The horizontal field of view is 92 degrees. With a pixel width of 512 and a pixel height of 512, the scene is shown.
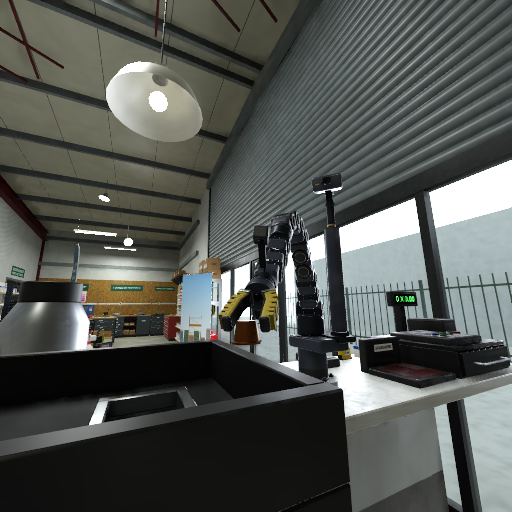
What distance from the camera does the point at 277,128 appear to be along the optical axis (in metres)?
3.775

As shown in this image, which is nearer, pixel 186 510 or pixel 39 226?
pixel 186 510

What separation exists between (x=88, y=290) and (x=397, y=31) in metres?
12.371

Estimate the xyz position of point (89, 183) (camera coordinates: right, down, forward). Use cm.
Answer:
(-491.9, -214.2, 722.6)

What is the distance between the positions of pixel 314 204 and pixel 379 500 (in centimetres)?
239.1

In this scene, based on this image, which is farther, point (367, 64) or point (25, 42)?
point (25, 42)

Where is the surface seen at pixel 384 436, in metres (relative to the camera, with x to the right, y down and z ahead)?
(0.688, 0.966, 1.309)

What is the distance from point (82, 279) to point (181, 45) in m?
10.033

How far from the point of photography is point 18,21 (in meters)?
3.399

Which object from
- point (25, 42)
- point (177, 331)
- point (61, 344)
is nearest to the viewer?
point (61, 344)

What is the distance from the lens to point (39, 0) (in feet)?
10.621

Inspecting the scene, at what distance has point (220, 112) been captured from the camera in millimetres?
5246

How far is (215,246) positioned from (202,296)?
2.026m

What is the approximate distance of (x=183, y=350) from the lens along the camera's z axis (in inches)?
10.28

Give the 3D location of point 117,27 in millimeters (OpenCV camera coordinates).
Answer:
(-2073, -3419, 3660)

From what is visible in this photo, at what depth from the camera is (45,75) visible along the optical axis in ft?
14.193

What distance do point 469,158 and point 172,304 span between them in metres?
12.031

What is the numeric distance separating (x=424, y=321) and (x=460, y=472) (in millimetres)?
883

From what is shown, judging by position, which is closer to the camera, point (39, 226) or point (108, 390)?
point (108, 390)

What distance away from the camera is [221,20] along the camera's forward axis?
360.9 centimetres

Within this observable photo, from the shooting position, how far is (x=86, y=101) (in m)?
4.700

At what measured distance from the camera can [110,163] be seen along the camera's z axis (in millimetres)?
6601

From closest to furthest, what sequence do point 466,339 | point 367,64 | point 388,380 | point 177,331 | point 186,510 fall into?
1. point 186,510
2. point 388,380
3. point 466,339
4. point 367,64
5. point 177,331
